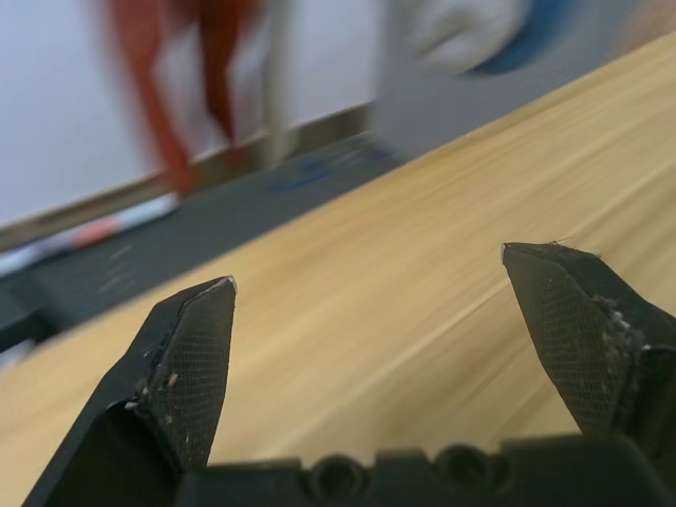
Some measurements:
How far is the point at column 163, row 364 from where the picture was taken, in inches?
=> Its depth is about 2.6 inches.
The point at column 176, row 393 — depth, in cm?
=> 6.8 centimeters or so.
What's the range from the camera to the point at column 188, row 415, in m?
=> It's 0.072 meters away.
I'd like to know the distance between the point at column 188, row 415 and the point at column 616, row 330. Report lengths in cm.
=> Estimated: 7.0 centimeters.
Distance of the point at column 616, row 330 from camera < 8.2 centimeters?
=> yep
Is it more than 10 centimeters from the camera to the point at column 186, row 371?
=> nope
